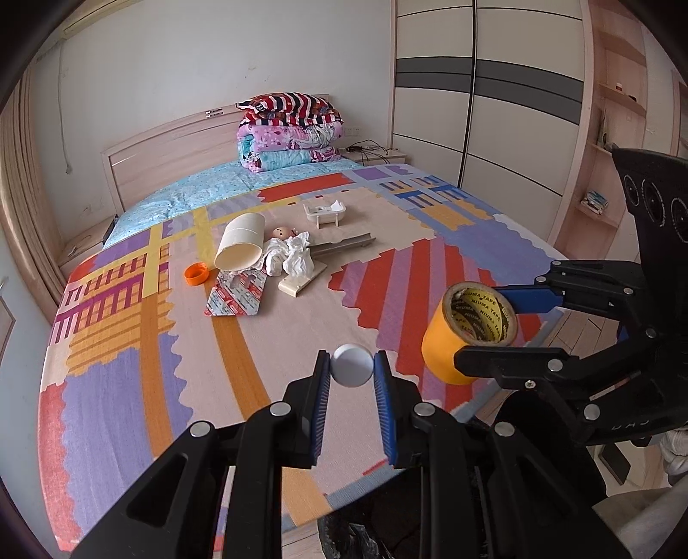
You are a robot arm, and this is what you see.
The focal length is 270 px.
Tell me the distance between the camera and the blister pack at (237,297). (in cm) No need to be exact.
Looking through the camera, the blister pack at (237,297) is about 25 centimeters away.
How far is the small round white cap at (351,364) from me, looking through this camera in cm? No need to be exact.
The distance between the lens and the small round white cap at (351,364) is 12 centimeters.
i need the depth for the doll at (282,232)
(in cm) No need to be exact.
Looking through the camera, the doll at (282,232) is about 30 centimeters away.
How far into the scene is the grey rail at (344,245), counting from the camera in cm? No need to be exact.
From the viewpoint of this photo, the grey rail at (344,245) is 30 centimeters away.
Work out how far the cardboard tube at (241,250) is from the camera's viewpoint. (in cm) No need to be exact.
The range from the camera to the cardboard tube at (241,250) is 26 centimeters.
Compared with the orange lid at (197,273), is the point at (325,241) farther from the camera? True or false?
true
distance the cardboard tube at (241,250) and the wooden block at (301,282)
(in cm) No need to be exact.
distance from the cardboard tube at (241,250) to the wooden block at (301,282) is roughly 7 centimeters
